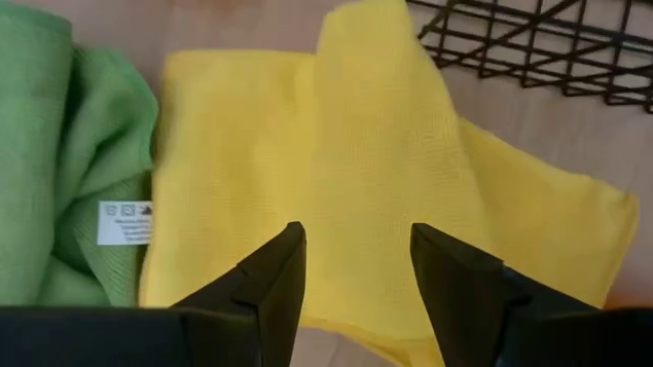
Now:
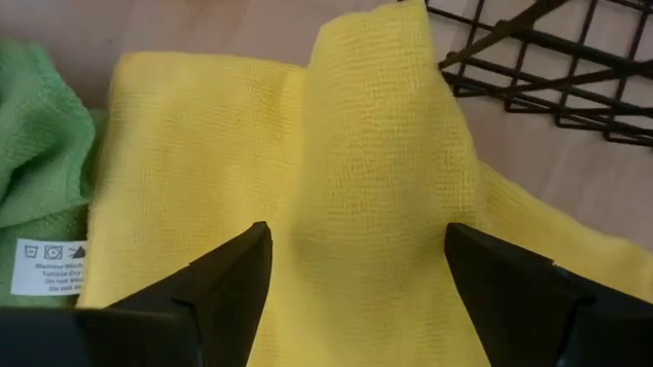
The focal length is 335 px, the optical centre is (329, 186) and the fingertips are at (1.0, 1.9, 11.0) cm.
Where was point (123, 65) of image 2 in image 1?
[171, 62]
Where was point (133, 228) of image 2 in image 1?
[187, 192]
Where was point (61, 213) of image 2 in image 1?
[130, 179]
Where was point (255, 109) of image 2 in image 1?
[276, 90]
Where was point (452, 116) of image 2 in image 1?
[436, 86]
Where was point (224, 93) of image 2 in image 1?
[251, 79]
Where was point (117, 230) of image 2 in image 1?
[175, 191]
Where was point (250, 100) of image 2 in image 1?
[271, 83]
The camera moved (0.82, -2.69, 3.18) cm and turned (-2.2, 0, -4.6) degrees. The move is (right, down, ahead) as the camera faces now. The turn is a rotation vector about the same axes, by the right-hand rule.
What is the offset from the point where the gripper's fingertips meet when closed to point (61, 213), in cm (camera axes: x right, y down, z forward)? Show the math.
Same point in image 1: (130, 179)
Lens distortion: small
Corrected for the turn = (130, 179) rotated by (2.2, 0, 4.6) degrees = (131, 150)
Disparity in x = 131 - 61 = 70 px
Pixels from centre = 131 - 329 = -198 px
Depth = (focal length × move right - pixels from centre × move ahead) / disparity = (335 × 0.82 - (-198) × 3.18) / 70 = (274.7 - (-629.64)) / 70 = 904.34 / 70 = 12.9 cm
Right of the camera ≈ -10.5 cm
Down from the camera ≈ 1.1 cm
From the fingertips = (right, down, depth) - fingertips = (-10.5, 1.1, 12.9) - (1.0, 1.9, 11.0) = (-11.5, -0.8, 1.9) cm
Between the fingers? no
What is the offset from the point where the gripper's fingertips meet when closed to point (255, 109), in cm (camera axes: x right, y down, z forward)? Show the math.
Same point in image 1: (276, 90)
Lens distortion: small
Corrected for the turn = (276, 90) rotated by (2.2, 0, 4.6) degrees = (284, 72)
Disparity in y = 72 - 109 = -37 px
Pixels from centre = 72 - 186 = -114 px
Depth = (focal length × move down - pixels from centre × move ahead) / disparity = (335 × (-2.69) - (-114) × 3.18) / (-37) = (-901.15 - (-362.52)) / (-37) = -538.63 / (-37) = 14.6 cm
Right of the camera = (x - centre x) × depth / focal length = (255 - 329) × 14.6 / 335 = -3.2 cm
Down from the camera = (y - centre y) × depth / focal length = (109 - 186) × 14.6 / 335 = -3.4 cm
From the fingertips = (right, down, depth) - fingertips = (-3.2, -3.4, 14.6) - (1.0, 1.9, 11.0) = (-4.2, -5.3, 3.6) cm
Between the fingers? no
